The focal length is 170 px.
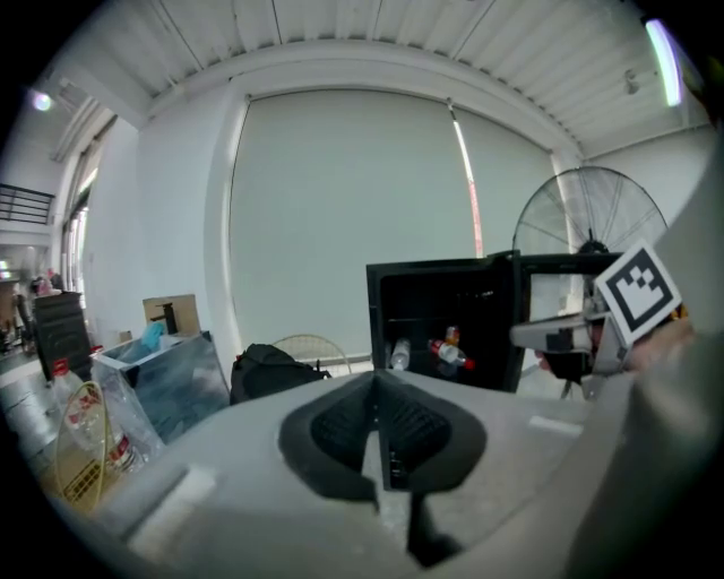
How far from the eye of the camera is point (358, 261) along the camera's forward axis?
102.7cm

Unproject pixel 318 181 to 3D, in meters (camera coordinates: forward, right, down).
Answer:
(0.951, -0.310, -0.662)

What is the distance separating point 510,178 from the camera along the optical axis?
3.742 ft

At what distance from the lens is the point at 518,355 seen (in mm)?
323

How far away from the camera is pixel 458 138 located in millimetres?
1051

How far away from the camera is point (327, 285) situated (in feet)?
3.331

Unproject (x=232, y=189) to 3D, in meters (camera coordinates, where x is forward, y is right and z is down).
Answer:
(0.875, -0.906, -0.654)

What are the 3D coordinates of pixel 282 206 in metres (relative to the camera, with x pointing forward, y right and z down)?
(0.936, -0.530, -0.499)

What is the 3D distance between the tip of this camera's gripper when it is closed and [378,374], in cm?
0.8

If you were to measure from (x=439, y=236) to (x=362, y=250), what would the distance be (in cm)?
53.2

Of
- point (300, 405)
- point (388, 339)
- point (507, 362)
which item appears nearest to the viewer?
point (300, 405)

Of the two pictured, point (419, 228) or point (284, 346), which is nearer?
point (284, 346)

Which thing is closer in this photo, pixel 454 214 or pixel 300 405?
pixel 300 405

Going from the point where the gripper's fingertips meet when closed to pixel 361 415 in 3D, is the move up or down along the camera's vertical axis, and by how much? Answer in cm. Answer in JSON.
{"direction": "down", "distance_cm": 2.6}

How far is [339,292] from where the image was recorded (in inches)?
40.48

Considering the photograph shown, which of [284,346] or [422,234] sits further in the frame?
[422,234]

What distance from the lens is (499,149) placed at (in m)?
1.110

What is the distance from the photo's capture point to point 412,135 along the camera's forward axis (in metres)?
1.001

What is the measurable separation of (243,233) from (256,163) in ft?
1.628

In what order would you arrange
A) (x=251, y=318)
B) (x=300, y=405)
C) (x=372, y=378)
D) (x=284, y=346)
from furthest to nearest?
(x=251, y=318)
(x=284, y=346)
(x=372, y=378)
(x=300, y=405)

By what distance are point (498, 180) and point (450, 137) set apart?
546mm

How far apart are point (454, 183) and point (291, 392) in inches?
57.13

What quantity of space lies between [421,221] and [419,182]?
278 mm

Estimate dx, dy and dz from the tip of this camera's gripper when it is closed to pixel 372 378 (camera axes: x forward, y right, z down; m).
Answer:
(-0.009, -0.005, 0.005)

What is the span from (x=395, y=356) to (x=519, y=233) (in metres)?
0.789

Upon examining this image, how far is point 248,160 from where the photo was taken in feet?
2.847

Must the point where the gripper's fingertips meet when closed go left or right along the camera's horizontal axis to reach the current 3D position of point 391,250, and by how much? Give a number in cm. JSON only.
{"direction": "right", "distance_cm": 14.2}
